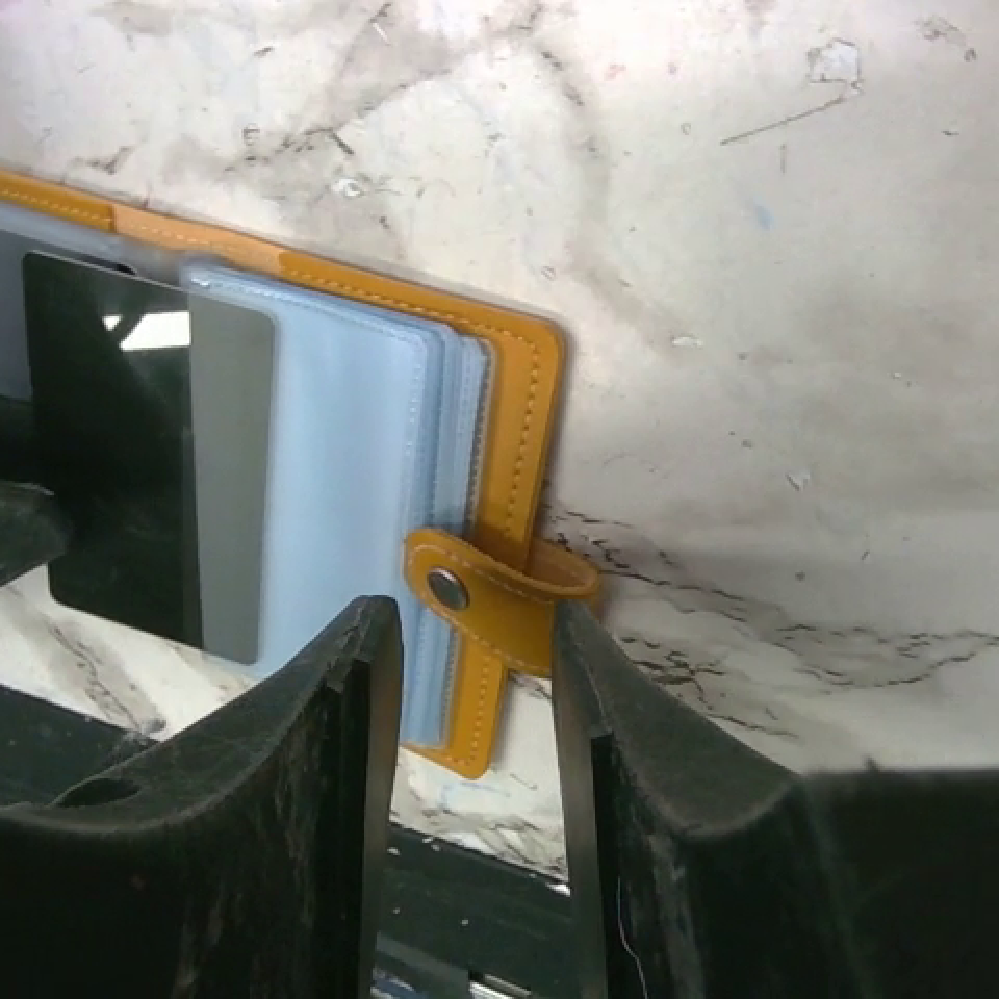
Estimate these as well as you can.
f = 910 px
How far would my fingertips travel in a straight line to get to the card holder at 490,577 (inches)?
0.5 in

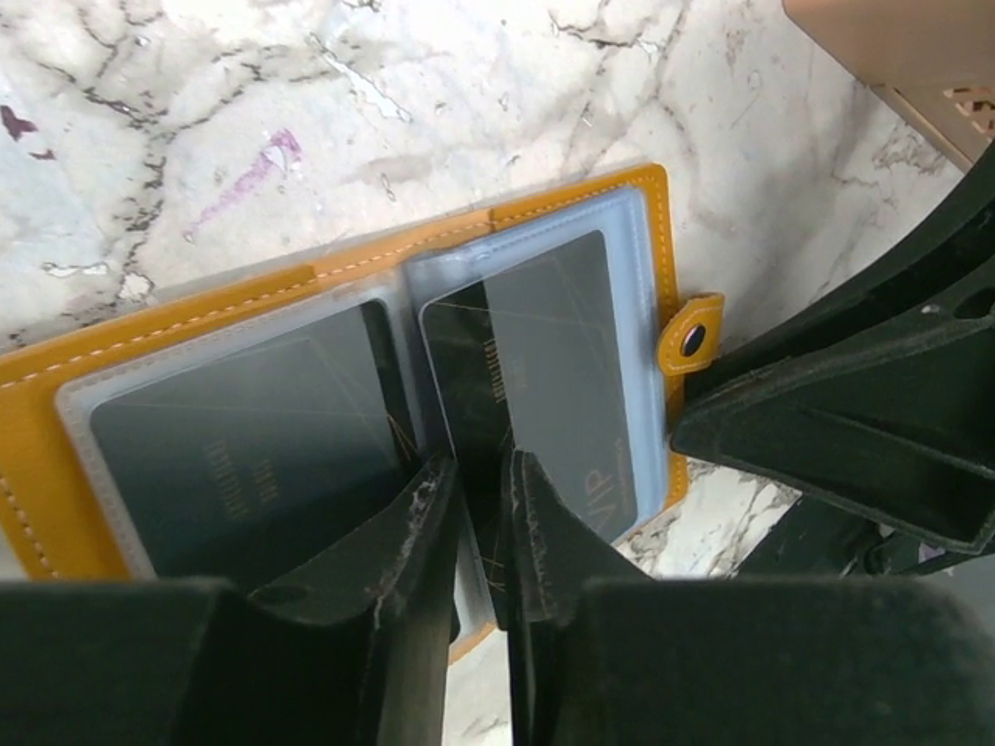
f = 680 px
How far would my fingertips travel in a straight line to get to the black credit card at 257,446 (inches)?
1.9 in

